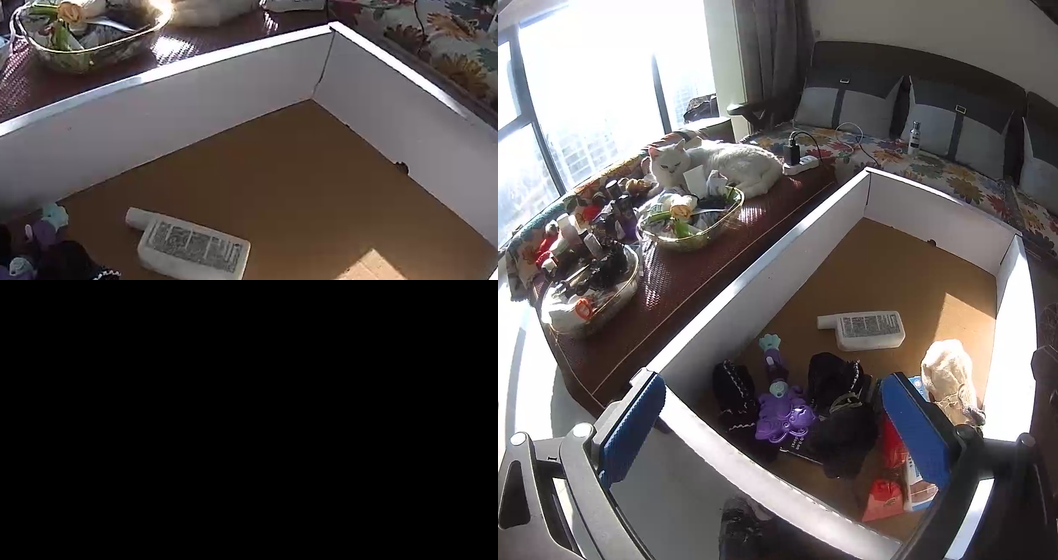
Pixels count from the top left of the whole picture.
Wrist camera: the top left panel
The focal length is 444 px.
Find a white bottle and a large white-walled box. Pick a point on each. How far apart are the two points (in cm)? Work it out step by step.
White bottle: pixel (196, 249), depth: about 33.1 cm
Large white-walled box: pixel (121, 113), depth: about 34.2 cm
Offset across the image: about 12.7 cm
Depth offset = 34.2 - 33.1 = 1.1 cm
Straight-line distance = sqrt(offset across the image^2 + depth offset^2) = sqrt(12.7^2 + 1.1^2) = 12.7 cm
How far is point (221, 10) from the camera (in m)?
0.779
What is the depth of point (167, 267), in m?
0.321
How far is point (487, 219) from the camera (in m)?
0.421
